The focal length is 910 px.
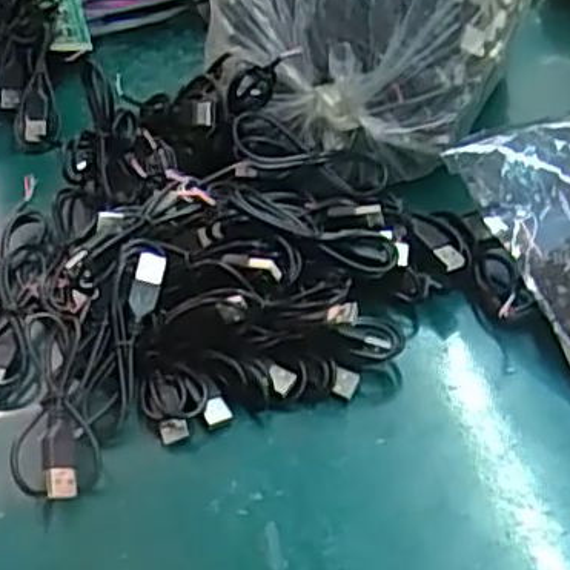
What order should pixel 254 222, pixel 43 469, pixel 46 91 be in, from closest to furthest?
pixel 43 469 < pixel 254 222 < pixel 46 91

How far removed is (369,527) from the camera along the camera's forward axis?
37.8cm

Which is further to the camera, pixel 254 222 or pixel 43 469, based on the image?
pixel 254 222

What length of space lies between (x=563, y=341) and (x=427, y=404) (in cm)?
6.7

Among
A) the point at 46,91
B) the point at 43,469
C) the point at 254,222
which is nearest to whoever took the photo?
the point at 43,469

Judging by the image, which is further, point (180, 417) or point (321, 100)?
point (321, 100)

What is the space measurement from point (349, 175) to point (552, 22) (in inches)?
9.92

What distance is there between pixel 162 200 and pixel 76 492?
14.7 cm

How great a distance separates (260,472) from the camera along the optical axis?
1.306 feet

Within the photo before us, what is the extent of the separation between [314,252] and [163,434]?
0.361 feet

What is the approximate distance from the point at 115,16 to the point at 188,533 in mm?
377

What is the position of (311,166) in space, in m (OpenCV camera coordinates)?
(0.014, -0.062, 0.474)

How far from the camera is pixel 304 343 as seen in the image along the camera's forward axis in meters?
0.421

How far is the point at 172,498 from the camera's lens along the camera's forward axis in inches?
15.54

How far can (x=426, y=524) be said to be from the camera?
0.376 meters

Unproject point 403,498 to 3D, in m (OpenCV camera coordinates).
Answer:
(0.050, 0.090, 0.386)

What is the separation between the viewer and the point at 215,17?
19.09 inches

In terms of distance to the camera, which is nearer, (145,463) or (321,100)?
(145,463)

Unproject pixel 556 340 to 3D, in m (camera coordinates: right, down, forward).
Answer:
(0.123, 0.025, 0.410)

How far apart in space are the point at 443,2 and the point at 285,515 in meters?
0.252

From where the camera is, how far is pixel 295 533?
1.240 feet

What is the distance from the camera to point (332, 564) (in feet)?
1.208

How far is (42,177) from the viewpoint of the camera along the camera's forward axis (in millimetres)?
565
